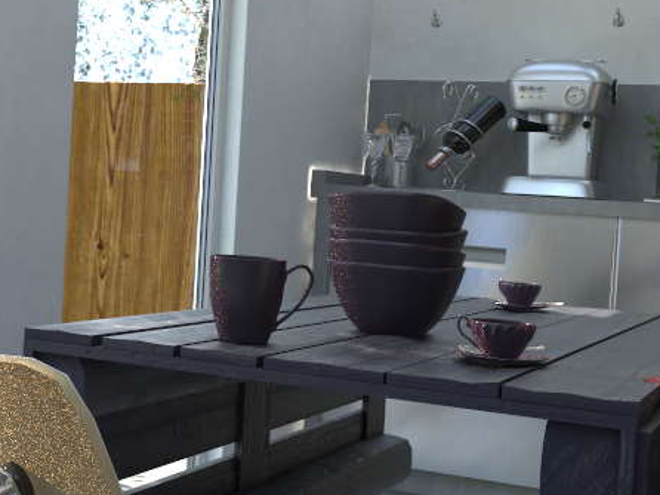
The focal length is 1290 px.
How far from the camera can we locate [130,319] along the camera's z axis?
1.87 meters

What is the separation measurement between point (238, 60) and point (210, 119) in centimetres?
21

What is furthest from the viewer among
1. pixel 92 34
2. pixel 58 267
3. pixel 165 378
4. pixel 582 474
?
pixel 92 34

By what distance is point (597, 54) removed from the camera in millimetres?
4801

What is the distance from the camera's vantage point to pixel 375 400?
2998 mm

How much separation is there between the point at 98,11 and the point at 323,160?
1521 mm

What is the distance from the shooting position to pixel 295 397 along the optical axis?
101 inches

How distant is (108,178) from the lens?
3426mm

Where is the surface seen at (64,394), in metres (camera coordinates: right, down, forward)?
(-0.24, 0.13, 1.14)

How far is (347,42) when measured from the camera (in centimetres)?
485

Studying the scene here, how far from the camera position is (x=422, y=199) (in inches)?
73.4

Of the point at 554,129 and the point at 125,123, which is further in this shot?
the point at 554,129

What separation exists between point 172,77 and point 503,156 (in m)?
1.62

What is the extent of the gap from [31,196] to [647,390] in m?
1.81

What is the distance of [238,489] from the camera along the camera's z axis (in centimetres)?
231

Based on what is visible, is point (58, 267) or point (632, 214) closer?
point (58, 267)

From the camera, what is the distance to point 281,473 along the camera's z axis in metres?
2.52

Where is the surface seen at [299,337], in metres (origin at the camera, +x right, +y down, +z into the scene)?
(-0.05, 0.13, 1.84)

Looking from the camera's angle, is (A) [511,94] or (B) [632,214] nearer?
(B) [632,214]

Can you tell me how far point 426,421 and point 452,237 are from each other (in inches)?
104

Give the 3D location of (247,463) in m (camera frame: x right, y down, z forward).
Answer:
(-0.16, 0.39, 2.34)

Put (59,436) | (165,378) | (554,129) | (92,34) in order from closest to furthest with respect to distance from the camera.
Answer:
(59,436) < (165,378) < (92,34) < (554,129)

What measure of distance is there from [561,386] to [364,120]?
3650 millimetres
